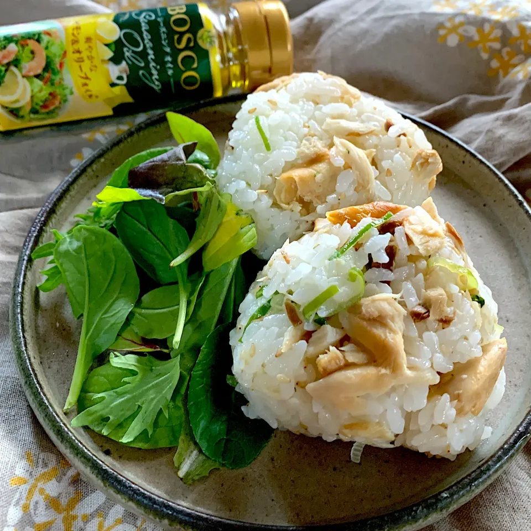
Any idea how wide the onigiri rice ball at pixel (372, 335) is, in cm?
about 8.2 centimeters
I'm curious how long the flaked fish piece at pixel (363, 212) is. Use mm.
about 26 millimeters
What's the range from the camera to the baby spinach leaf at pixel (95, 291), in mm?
about 300 millimeters
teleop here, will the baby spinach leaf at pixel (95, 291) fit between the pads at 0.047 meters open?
yep
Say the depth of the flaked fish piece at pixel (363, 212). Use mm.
about 281 millimeters
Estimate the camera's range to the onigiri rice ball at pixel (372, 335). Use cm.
about 25.4 centimeters
